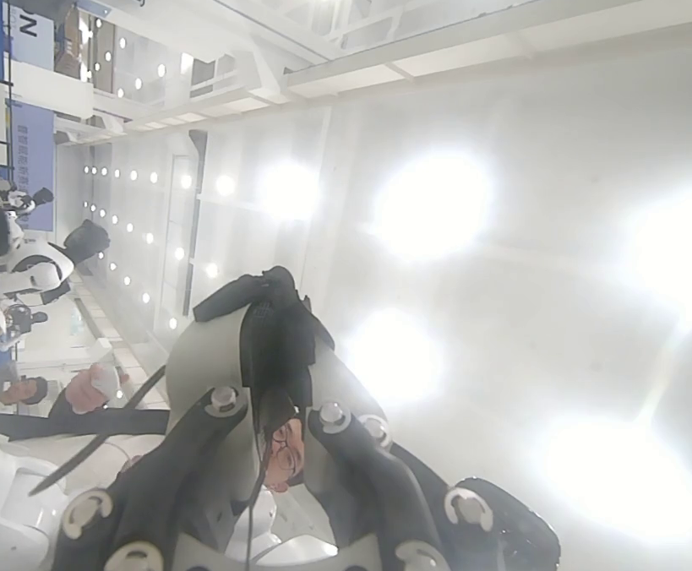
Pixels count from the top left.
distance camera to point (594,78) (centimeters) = 241
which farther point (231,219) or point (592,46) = point (231,219)
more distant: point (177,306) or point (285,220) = point (177,306)
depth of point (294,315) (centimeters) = 14
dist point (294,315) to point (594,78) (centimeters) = 286
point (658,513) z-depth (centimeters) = 179
